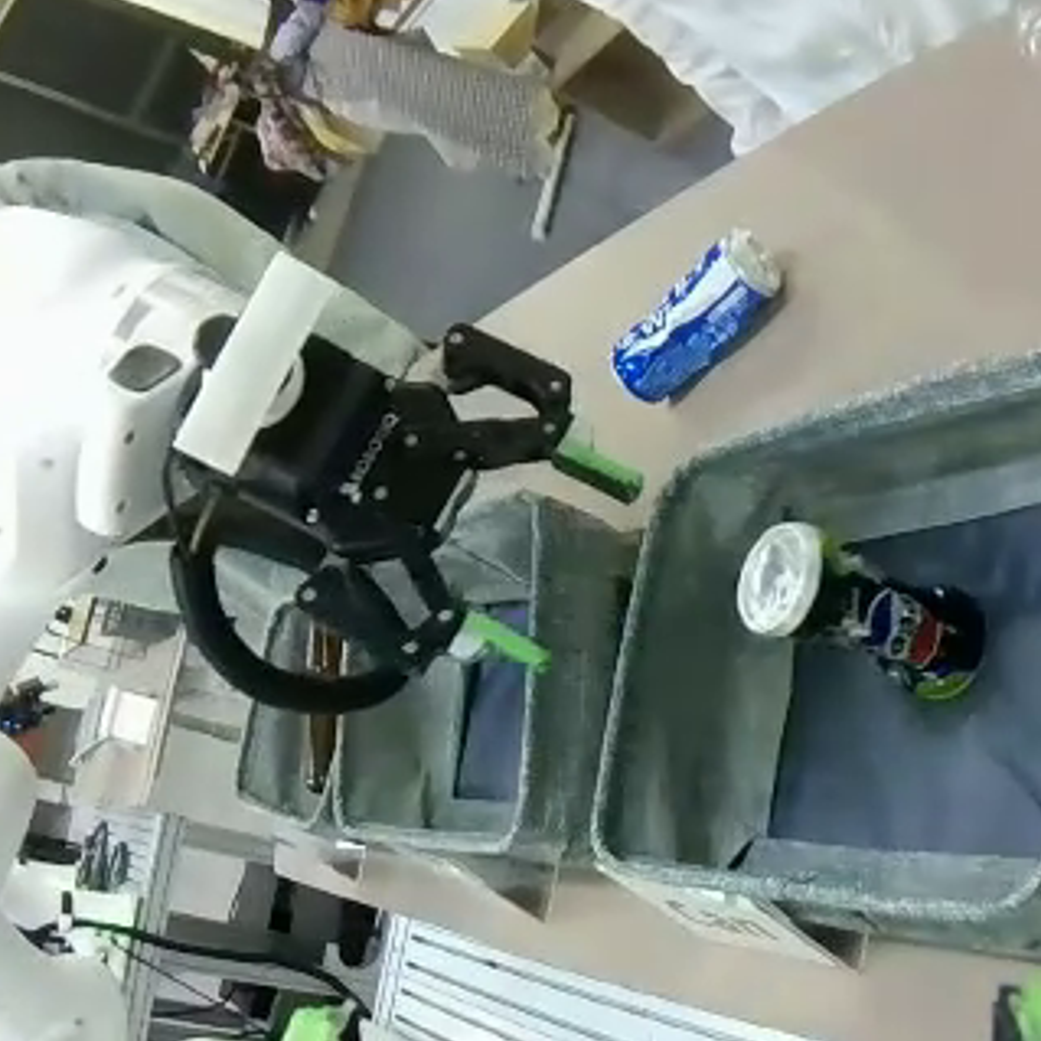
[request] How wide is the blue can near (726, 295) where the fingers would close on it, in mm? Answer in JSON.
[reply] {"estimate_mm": 54}
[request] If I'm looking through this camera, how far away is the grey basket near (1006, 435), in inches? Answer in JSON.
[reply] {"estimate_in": 19.9}
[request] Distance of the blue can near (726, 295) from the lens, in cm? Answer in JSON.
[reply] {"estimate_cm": 71.8}
